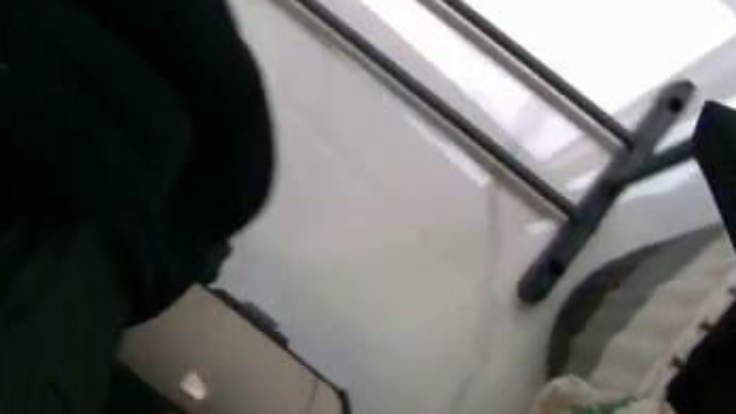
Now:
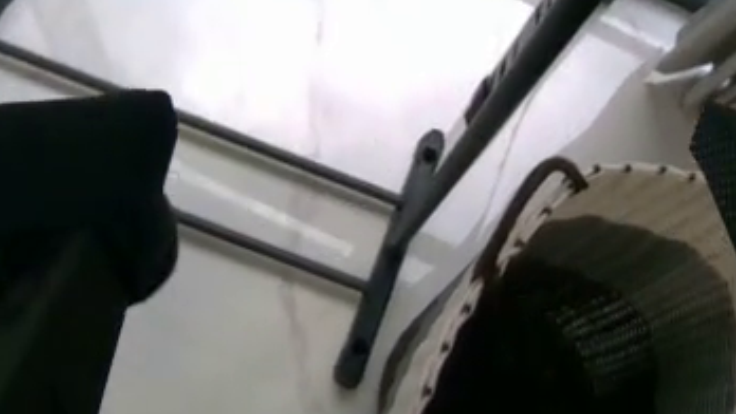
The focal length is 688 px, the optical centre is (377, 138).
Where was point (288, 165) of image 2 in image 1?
[531, 71]
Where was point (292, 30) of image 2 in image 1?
out of view
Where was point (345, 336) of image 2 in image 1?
[539, 252]
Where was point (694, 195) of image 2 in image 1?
out of view
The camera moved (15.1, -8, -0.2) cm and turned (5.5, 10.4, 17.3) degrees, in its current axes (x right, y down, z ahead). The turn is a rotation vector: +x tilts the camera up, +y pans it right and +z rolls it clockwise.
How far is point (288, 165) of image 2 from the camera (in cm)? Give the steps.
Match in image 1: (531, 71)
Lens distortion: small
With the camera's turn undone = (531, 71) rotated by (-5.5, -10.4, -17.3) degrees = (389, 114)
Parallax in x = 389 - 288 = 101 px
Pixels from centre = 389 - 377 = 12 px
Depth = (focal length * move right - pixels from centre * move ahead) / parallax = (688 * 15.1 - 12 * (-0.2)) / 101 = (10388.8 - (-2.4)) / 101 = 10391.2 / 101 = 102.9 cm
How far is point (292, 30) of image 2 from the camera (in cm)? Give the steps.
Match in image 1: out of view, so can't triangulate
Depth: about 113.6 cm
